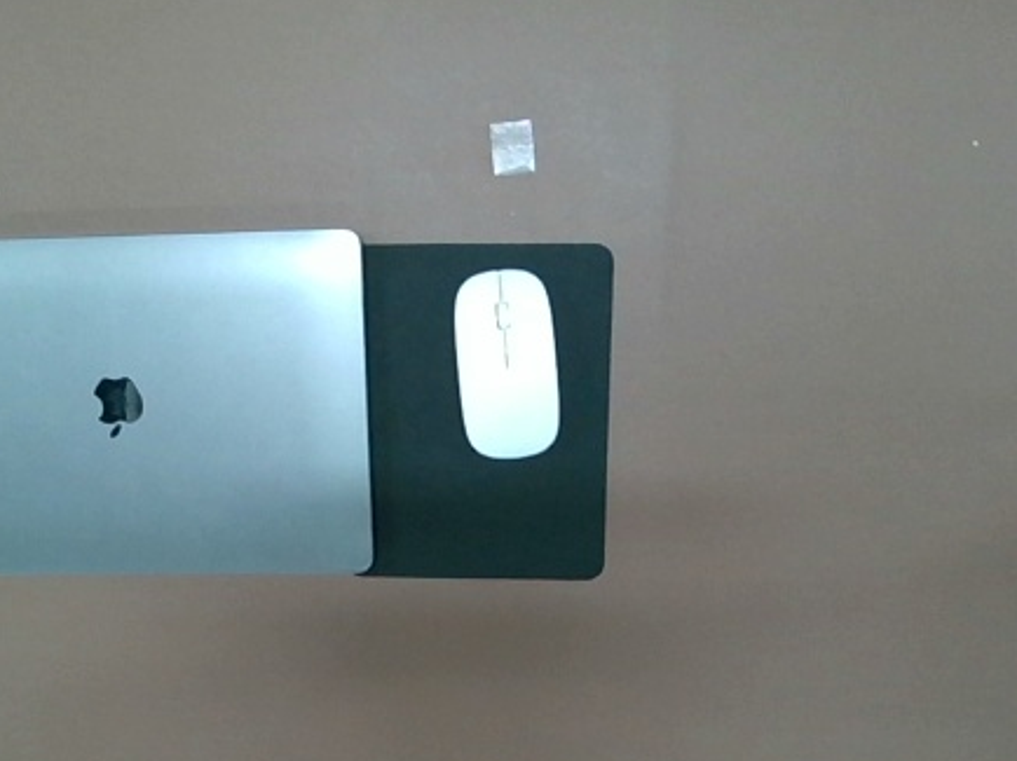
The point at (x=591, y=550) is 0 cm above the tabletop.
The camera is 56 cm above the tabletop.
